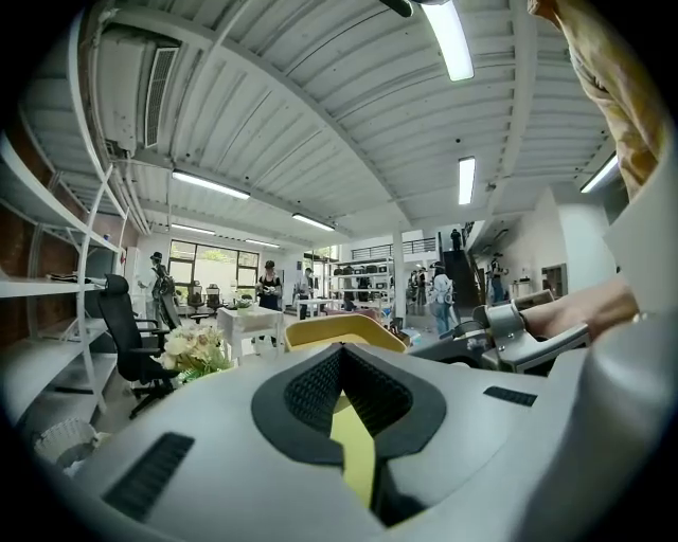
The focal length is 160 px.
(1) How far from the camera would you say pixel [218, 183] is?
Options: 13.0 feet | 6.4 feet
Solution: 6.4 feet
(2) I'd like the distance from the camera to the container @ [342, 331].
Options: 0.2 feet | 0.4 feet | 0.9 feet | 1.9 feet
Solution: 0.9 feet
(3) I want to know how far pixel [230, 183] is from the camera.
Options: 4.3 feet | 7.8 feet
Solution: 7.8 feet
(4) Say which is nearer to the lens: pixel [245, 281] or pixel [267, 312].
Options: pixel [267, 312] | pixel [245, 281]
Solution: pixel [267, 312]
